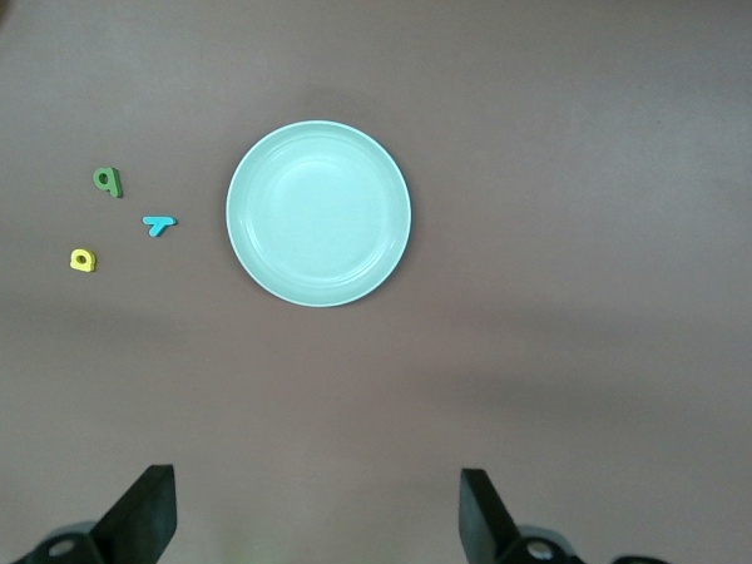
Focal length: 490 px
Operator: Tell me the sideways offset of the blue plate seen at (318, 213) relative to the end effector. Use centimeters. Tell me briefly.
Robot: My estimate is 2.5 cm to the left.
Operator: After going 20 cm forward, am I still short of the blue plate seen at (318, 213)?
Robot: Yes.
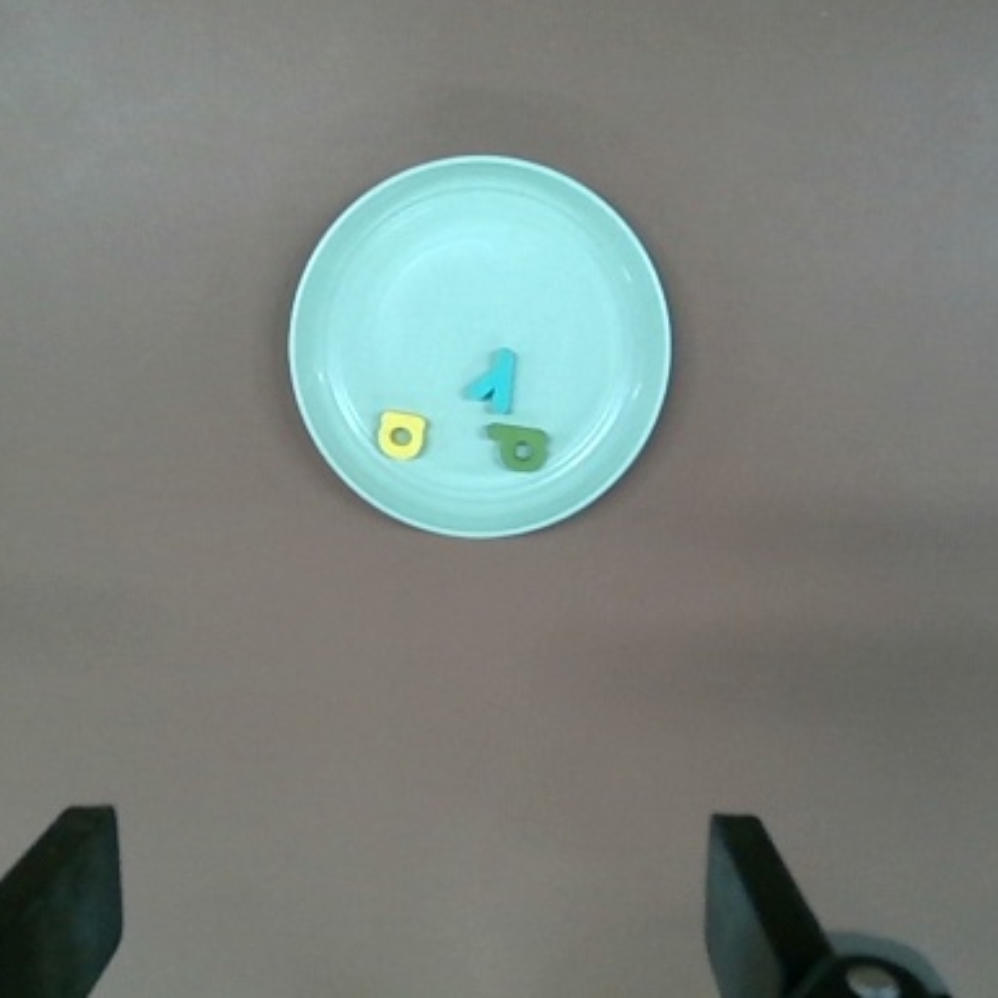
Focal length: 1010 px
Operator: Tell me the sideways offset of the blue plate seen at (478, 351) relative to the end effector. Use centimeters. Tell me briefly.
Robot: My estimate is 0.9 cm to the right.
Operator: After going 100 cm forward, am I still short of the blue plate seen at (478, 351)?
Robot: No.
